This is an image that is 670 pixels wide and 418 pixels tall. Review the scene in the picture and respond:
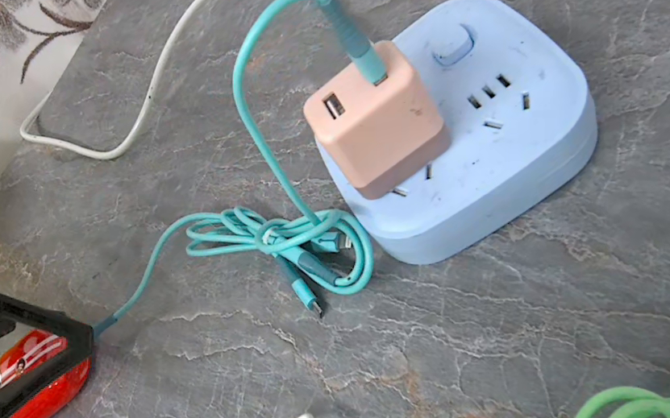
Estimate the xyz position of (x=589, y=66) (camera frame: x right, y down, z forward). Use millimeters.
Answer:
(101, -54, 266)

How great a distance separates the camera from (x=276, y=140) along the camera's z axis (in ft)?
1.106

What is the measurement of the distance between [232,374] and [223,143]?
5.94 inches

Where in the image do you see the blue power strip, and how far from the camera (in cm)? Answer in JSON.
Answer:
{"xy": [526, 151], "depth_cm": 22.5}

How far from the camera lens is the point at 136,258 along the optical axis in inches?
13.81

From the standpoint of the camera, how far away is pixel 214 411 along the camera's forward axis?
267 millimetres

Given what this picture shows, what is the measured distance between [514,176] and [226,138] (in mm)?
196

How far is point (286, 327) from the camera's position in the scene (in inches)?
10.70

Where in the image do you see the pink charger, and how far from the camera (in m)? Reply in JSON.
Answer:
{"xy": [375, 125], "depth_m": 0.210}

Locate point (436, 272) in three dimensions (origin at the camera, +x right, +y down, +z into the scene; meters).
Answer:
(0.041, 0.026, 0.252)

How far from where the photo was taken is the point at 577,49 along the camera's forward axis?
0.893 ft

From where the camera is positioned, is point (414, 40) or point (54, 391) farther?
point (54, 391)

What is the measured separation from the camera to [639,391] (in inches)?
7.29

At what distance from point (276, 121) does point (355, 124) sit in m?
0.147

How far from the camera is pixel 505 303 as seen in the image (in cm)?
23.3

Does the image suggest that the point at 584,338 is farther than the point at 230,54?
No

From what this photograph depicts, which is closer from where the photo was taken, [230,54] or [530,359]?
[530,359]

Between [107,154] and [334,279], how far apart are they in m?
0.258

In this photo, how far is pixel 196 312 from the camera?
303mm
